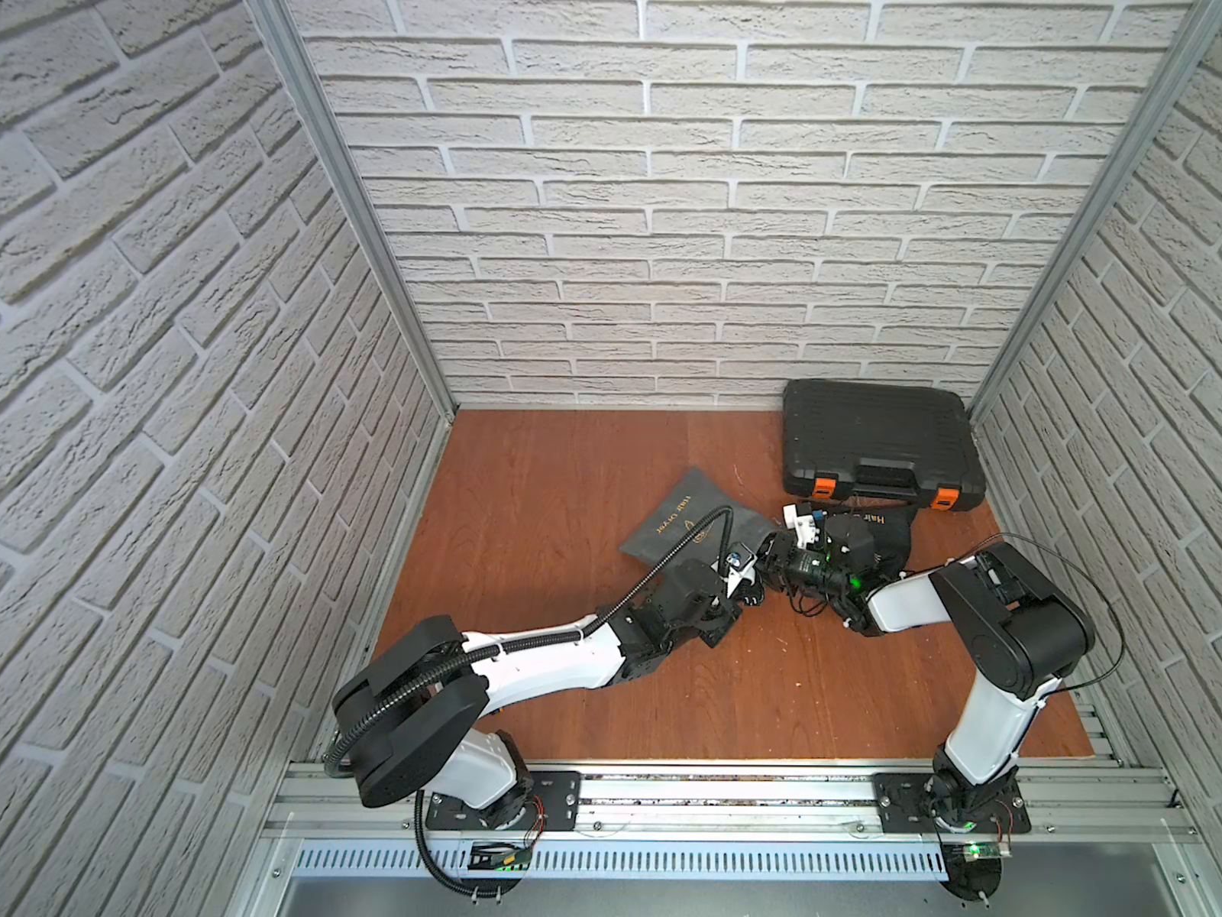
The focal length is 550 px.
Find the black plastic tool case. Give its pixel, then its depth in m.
(926, 440), 1.071 m
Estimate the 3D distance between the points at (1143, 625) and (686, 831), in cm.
72.1
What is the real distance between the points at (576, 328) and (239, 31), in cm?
59.9
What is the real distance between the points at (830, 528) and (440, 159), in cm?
81.8
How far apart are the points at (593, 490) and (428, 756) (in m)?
0.683
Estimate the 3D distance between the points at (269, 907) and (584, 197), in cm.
107.7
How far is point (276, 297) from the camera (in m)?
0.736
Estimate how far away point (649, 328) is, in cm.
111.0
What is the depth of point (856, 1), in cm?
70.9
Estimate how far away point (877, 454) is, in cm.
105.6
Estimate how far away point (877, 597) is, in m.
0.705
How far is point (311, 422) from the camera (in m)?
0.806
